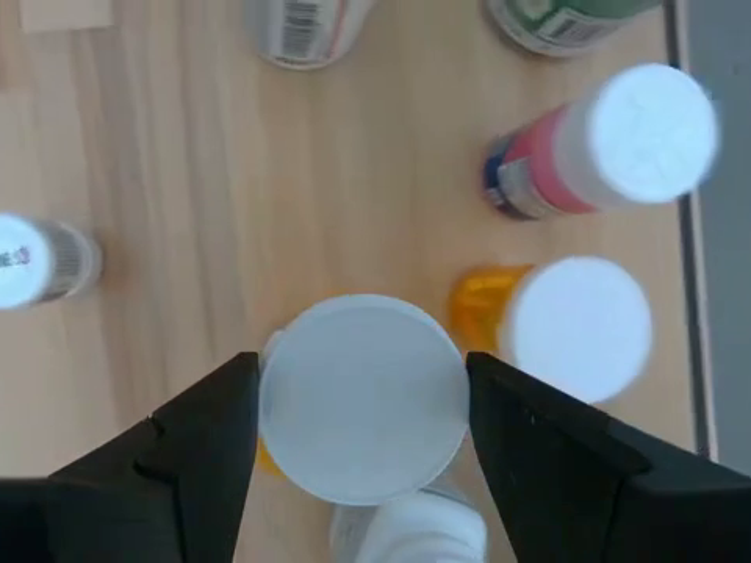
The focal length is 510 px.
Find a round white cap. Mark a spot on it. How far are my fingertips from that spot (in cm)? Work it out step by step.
Where the fingertips would meet: at (369, 370), depth ≈ 10.9 cm
Round white cap: at (363, 421), depth ≈ 10.6 cm
Ahead = object depth − fingertip depth = 10.6 − 10.9 = -0.3 cm
Right of the fingertips ≈ -0.2 cm
Down from the fingertips ≈ 1.0 cm
Total distance = √(ahead² + right² + down²) = √((-0.3)² + (-0.2)² + 1.0²) = 1.1 cm
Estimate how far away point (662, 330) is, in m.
0.222
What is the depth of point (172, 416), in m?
0.073
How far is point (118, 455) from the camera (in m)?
0.062
